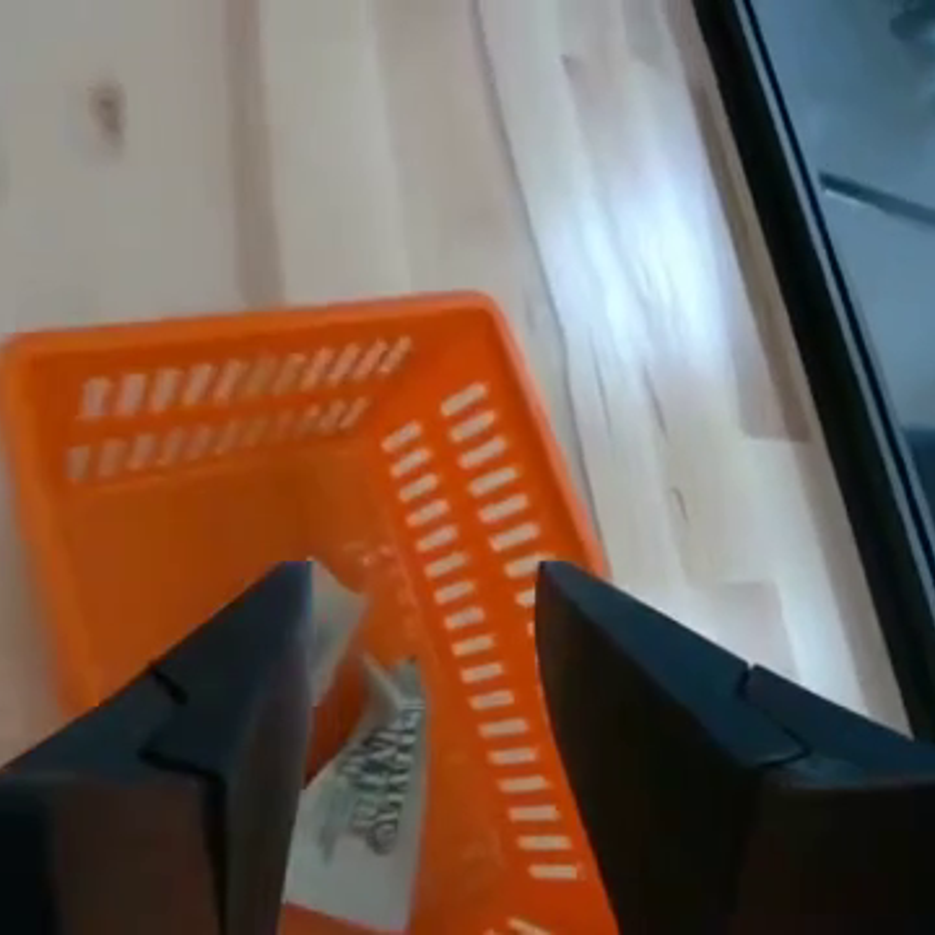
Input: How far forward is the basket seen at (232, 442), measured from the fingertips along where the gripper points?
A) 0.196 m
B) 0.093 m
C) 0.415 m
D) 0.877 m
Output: B) 0.093 m
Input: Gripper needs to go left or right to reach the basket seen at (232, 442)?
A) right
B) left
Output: B) left
